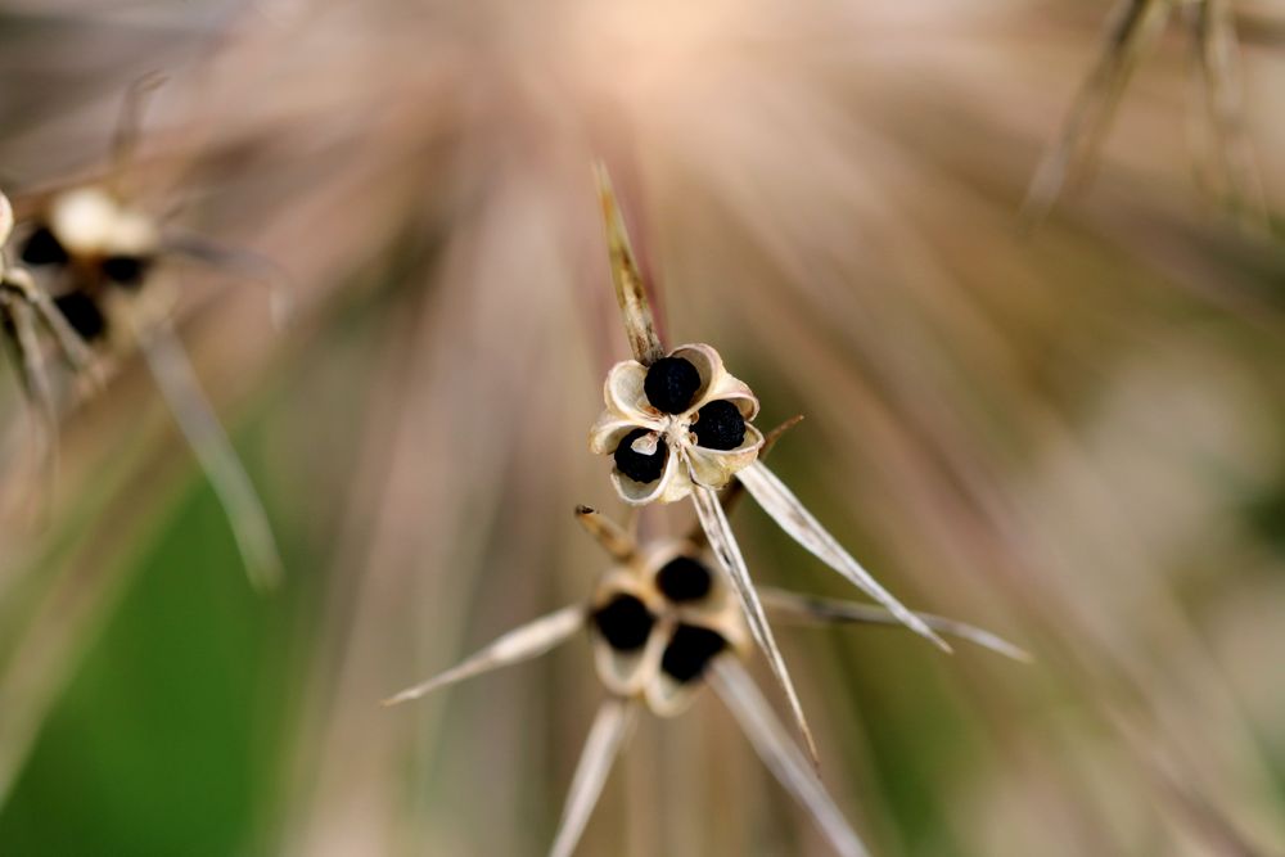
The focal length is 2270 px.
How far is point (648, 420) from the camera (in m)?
0.115
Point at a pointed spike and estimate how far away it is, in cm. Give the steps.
Position in the image: (748, 601)
Edges: (699, 486), (817, 763)
Apparent size = √((817 - 699)² + (763 - 486)²) = 301 px
Real size ≈ 1.5 cm
Distance from the camera = focal length · real size / apparent size = 2270 · 1.5 / 301 = 11.3 cm
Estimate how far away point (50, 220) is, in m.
0.147
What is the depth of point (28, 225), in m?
0.147
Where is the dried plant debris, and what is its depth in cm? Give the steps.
Position in the image: (702, 450)
Edges: (599, 167), (815, 753)
Apparent size = √((815 - 599)² + (753 - 167)²) = 625 px
Real size ≈ 3.2 cm
Distance from the camera = focal length · real size / apparent size = 2270 · 3.2 / 625 = 11.6 cm
